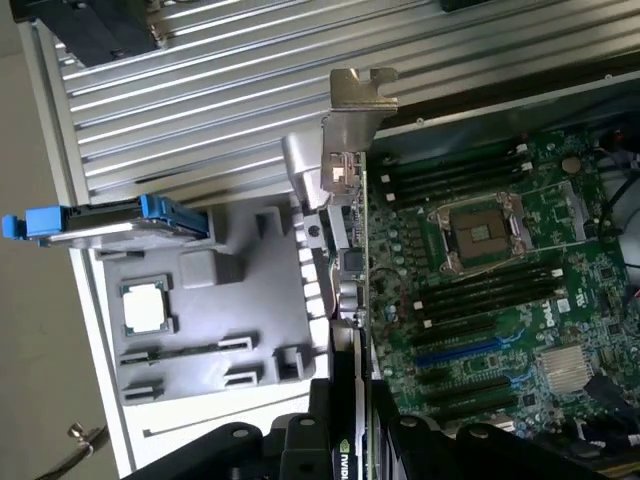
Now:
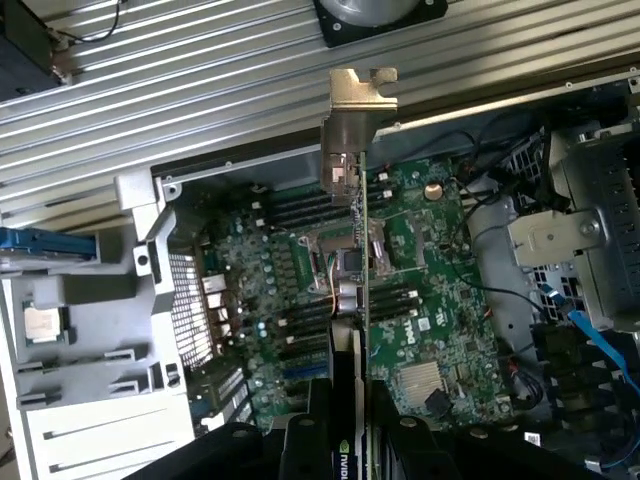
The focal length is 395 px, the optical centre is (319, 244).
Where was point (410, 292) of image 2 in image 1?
[554, 271]
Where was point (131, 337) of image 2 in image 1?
[239, 325]
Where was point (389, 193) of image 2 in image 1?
[529, 165]
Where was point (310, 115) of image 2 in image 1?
[428, 83]
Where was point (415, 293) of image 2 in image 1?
[560, 272]
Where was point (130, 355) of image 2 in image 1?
[246, 344]
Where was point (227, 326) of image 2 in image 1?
hidden
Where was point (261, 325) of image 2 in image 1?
[391, 309]
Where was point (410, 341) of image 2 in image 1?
[549, 324]
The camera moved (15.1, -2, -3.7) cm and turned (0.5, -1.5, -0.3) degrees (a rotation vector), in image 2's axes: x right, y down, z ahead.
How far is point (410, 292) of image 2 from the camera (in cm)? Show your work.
Match in image 1: (554, 271)
Lens distortion: small
With the camera's turn undone = (554, 271) rotated by (-0.5, 1.5, 0.3) degrees = (568, 276)
Disparity in x = 568 - 410 = 158 px
Pixels from centre = 568 - 319 = 249 px
Depth = (focal length * move right - pixels from centre * move ahead) / disparity = (395 * 15.1 - 249 * (-3.7)) / 158 = (5964.5 - (-921.3)) / 158 = 6885.8 / 158 = 43.6 cm
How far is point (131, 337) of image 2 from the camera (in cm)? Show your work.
Match in image 1: (239, 325)
Lens distortion: small
With the camera's turn undone = (239, 325) rotated by (-0.5, 1.5, 0.3) degrees = (249, 328)
Disparity in x = 249 - 131 = 118 px
Pixels from centre = 249 - 319 = -70 px
Depth = (focal length * move right - pixels from centre * move ahead) / disparity = (395 * 15.1 - (-70) * (-3.7)) / 118 = (5964.5 - 259) / 118 = 5705.5 / 118 = 48.4 cm
